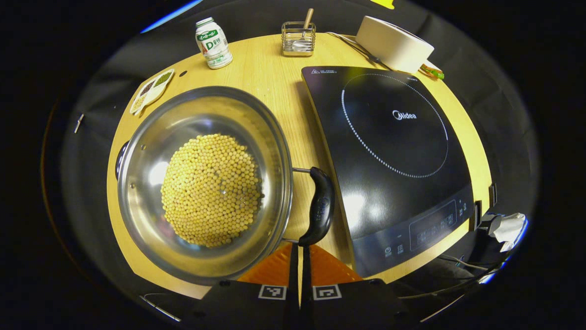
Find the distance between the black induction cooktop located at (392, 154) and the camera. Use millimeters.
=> 157
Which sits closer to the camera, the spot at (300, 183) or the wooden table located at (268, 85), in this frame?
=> spot at (300, 183)
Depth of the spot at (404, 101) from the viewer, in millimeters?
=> 179
